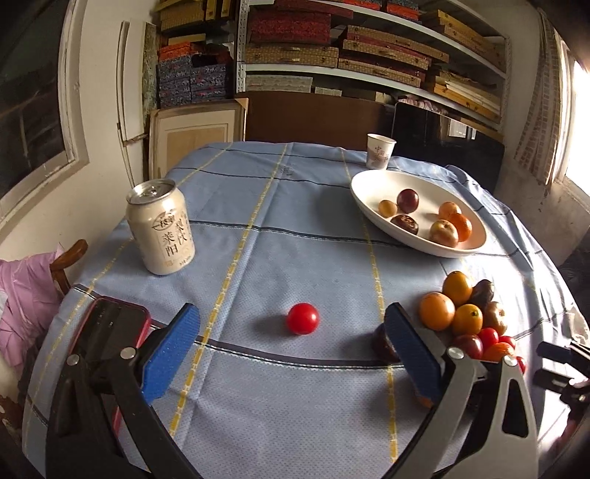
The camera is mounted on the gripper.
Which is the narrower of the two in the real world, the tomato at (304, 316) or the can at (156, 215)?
tomato

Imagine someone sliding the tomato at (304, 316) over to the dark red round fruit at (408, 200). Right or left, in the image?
right

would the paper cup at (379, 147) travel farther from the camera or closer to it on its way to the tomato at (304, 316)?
closer

